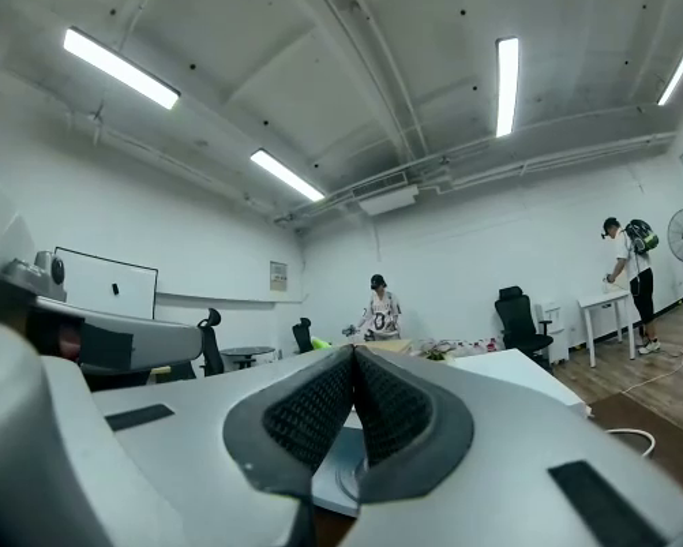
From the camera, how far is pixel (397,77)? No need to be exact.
1.6 metres
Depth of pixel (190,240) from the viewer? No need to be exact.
2.7 metres
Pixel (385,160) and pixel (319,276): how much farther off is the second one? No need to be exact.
1.3 metres
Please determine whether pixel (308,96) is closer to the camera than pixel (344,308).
yes
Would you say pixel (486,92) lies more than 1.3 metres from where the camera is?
yes
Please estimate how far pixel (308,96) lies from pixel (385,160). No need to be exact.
1.7 metres
